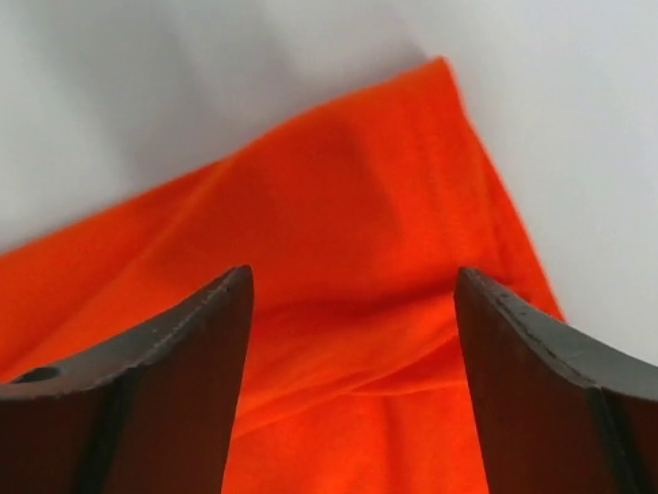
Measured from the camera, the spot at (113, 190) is 19.7cm away.
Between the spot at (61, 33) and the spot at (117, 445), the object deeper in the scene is the spot at (61, 33).
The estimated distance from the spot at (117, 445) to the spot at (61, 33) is 16.8cm.
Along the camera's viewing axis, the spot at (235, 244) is 19.6cm out.
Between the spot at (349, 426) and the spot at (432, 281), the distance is 7.0cm.
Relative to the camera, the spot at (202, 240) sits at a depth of 19.5cm.
